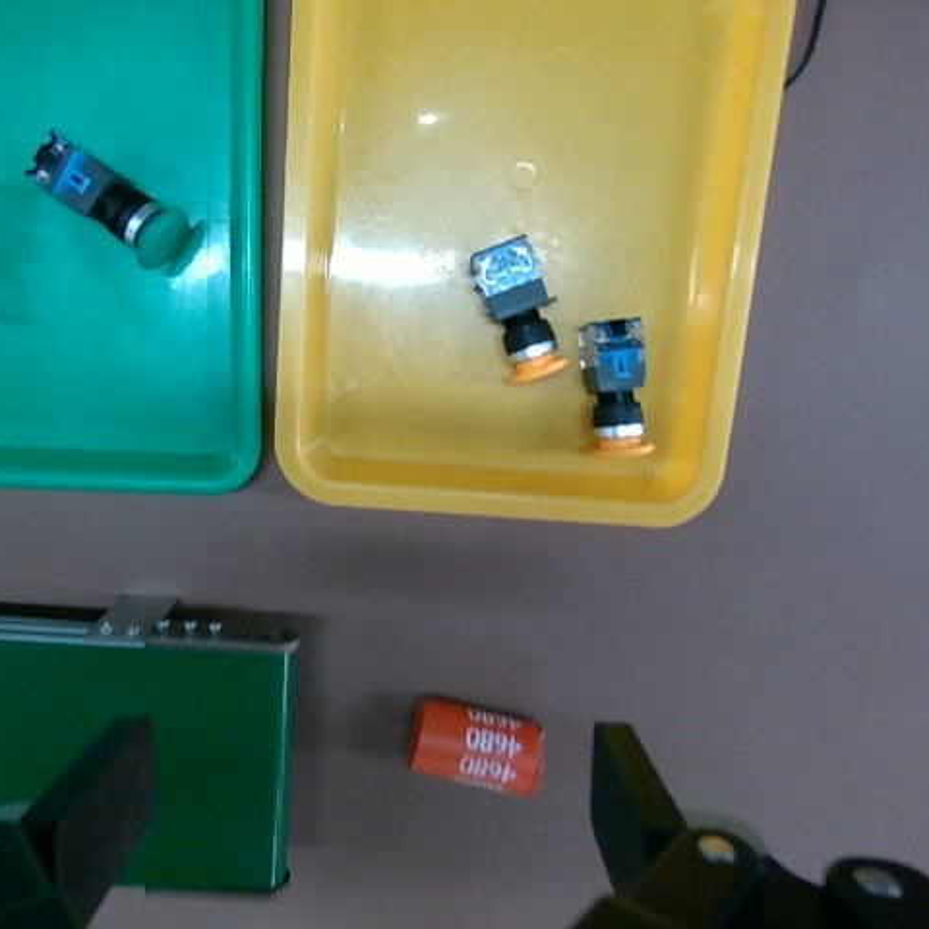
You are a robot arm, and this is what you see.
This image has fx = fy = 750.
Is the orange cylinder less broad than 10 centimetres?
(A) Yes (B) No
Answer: (A) Yes
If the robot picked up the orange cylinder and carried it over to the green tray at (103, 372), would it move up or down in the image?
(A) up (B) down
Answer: (A) up
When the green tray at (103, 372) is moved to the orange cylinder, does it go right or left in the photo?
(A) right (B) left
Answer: (A) right
